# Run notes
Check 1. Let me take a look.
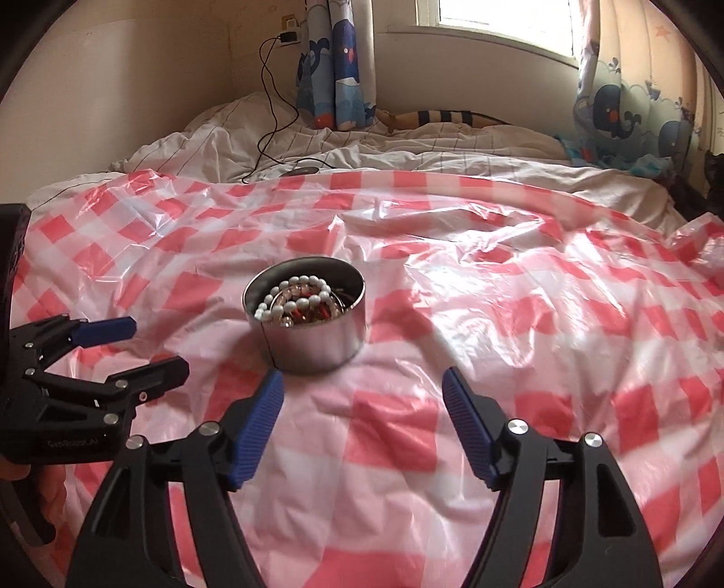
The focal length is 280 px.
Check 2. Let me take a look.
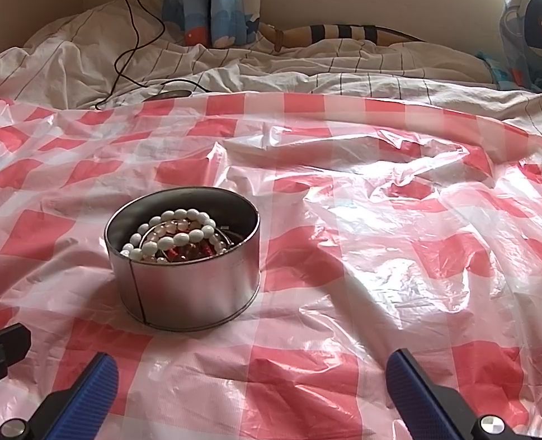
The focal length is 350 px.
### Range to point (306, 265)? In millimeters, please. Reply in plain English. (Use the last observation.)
The photo places point (306, 265) at a depth of 233 mm.

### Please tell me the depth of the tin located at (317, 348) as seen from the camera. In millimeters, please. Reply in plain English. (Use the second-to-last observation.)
The camera is separated from the tin located at (317, 348) by 195 mm.

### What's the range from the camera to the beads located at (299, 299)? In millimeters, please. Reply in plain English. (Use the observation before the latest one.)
The camera sees the beads located at (299, 299) at a depth of 210 mm.

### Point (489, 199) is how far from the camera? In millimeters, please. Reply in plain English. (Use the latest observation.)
The distance from the camera to point (489, 199) is 322 mm.

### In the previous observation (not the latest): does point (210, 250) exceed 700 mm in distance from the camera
No.

